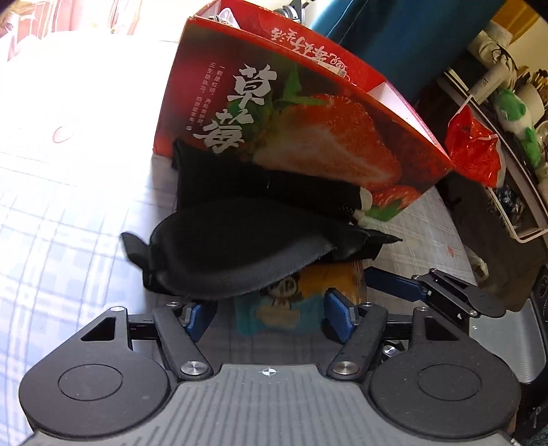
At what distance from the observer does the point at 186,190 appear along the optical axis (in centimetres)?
17.9

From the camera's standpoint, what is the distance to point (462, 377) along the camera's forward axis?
0.045 metres

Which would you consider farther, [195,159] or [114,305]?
[195,159]

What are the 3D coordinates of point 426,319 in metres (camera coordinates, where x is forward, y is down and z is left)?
(0.080, 0.034, -0.060)

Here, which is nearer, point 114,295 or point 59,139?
point 114,295

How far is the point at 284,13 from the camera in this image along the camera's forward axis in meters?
1.193

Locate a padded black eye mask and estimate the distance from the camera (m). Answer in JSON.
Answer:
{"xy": [236, 250], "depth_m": 0.145}

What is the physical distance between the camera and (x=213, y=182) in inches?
7.30

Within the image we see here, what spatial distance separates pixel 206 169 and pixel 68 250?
0.118 meters

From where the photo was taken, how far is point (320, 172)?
242 mm

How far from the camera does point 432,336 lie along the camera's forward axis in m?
0.075

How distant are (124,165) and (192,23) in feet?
0.424

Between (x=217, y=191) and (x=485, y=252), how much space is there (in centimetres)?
91.9

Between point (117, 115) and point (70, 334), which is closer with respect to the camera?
point (70, 334)

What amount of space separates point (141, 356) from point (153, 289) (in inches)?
3.59

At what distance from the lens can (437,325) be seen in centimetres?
7.5

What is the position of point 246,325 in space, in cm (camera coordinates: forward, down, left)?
(15.4, 5.9, 1.5)

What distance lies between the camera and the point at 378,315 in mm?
91
